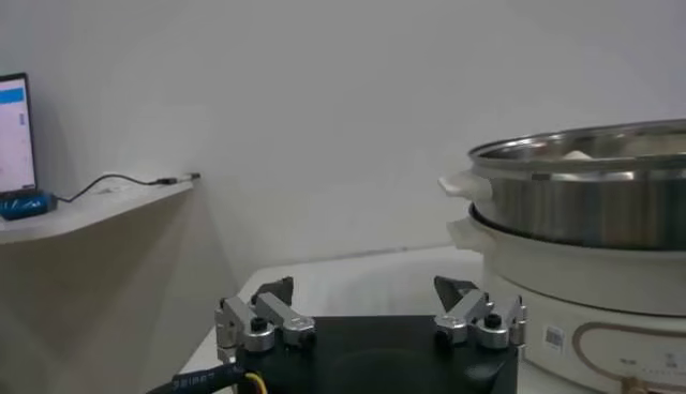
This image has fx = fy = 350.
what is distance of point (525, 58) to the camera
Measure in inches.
25.6 in
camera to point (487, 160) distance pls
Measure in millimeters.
349 mm
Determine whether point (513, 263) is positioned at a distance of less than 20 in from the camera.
yes
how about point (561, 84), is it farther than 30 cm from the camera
yes
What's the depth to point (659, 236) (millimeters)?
254 mm
